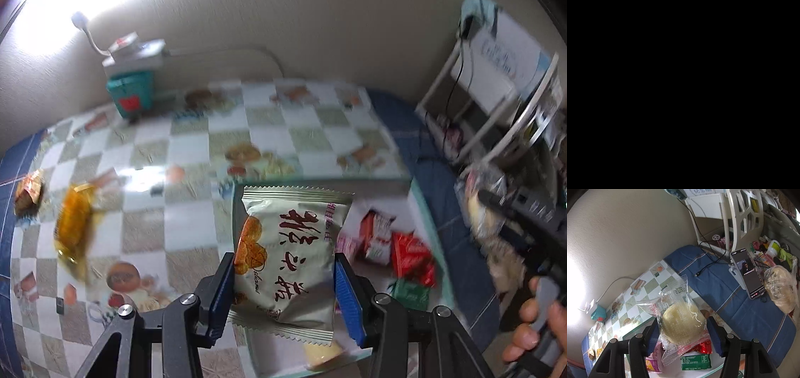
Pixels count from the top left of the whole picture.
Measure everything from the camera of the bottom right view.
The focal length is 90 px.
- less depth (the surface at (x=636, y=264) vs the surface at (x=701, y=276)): the surface at (x=701, y=276)
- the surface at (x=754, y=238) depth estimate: 36.7 cm
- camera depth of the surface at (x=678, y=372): 16.9 cm
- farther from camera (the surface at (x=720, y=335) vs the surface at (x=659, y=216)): the surface at (x=659, y=216)
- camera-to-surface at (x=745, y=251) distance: 24.9 cm
